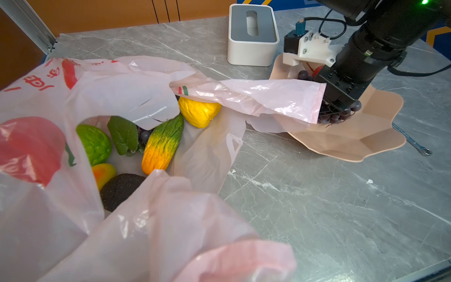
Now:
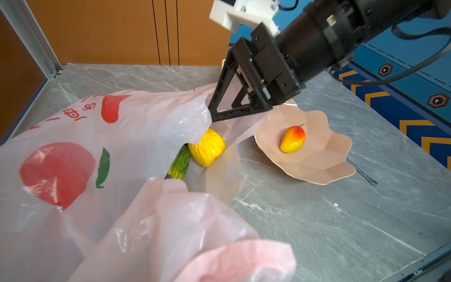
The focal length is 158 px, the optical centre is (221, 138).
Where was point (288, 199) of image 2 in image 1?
[308, 176]
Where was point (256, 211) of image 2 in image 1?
[269, 191]
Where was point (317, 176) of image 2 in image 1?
[348, 149]
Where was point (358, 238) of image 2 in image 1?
[396, 221]
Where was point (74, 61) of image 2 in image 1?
[66, 31]
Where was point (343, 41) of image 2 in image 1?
moved
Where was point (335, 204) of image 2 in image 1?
[369, 181]
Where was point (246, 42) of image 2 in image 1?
moved
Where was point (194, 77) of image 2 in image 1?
[197, 34]
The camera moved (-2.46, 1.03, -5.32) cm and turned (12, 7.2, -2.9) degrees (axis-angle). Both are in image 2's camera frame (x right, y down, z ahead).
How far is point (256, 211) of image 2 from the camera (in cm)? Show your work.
Match in image 1: (269, 191)
Lens distortion: small, but non-square pixels can throw off triangulation
Estimated depth ≈ 31.3 cm
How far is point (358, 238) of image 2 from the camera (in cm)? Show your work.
Match in image 1: (396, 221)
Lens distortion: small, but non-square pixels can throw off triangulation
Estimated depth ≈ 31.4 cm
